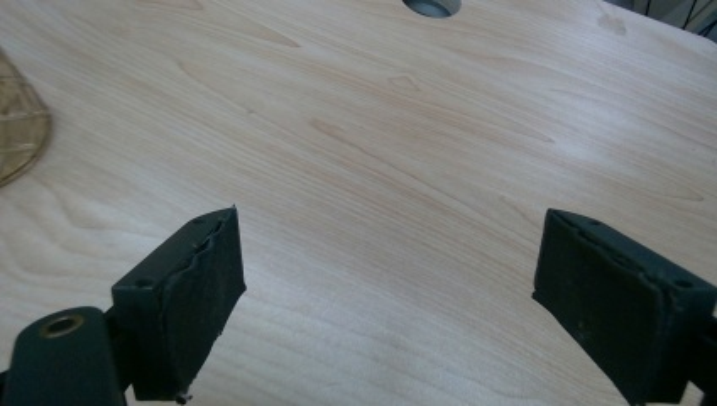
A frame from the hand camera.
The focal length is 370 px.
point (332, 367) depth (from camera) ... 156 millimetres
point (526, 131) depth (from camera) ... 235 millimetres
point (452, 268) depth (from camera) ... 185 millimetres
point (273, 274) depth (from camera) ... 171 millimetres
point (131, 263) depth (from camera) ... 165 millimetres
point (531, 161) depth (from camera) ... 224 millimetres
